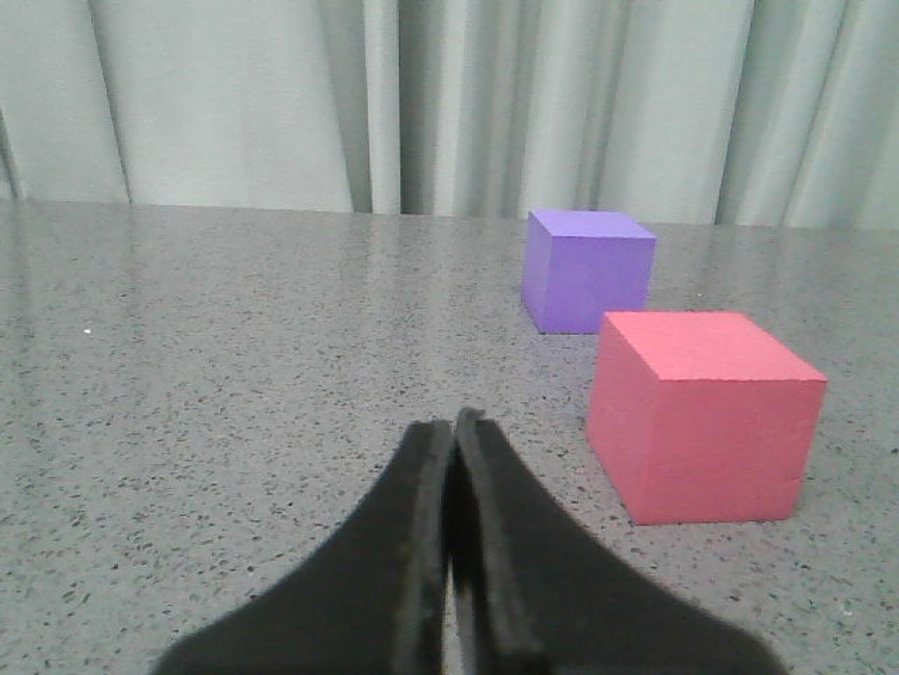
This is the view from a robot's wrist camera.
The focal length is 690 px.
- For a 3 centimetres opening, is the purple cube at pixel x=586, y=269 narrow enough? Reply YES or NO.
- NO
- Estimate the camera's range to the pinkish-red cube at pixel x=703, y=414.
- The pinkish-red cube at pixel x=703, y=414 sits about 23.5 centimetres away.
